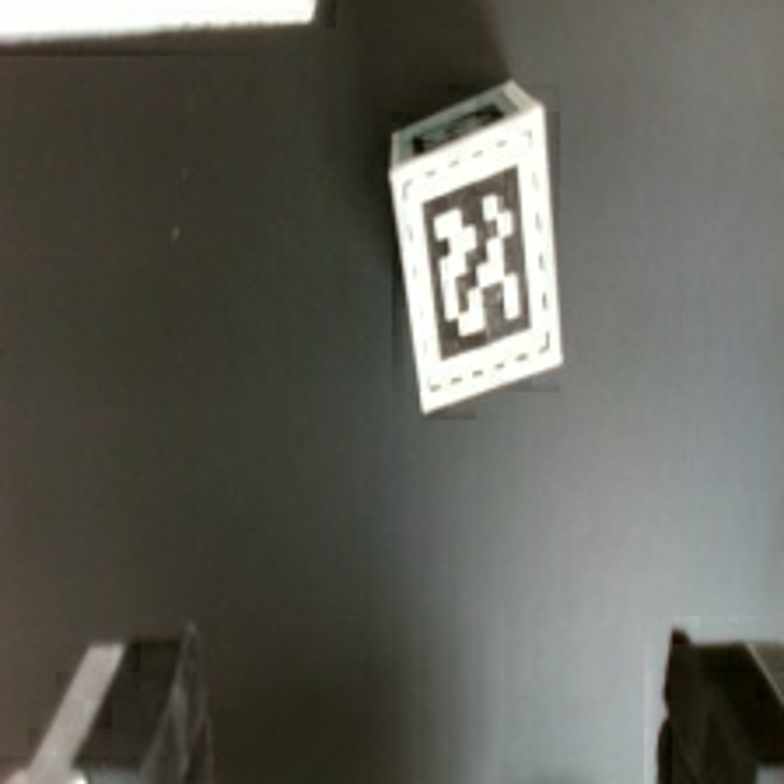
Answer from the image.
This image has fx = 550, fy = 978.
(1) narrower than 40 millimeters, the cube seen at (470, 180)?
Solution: yes
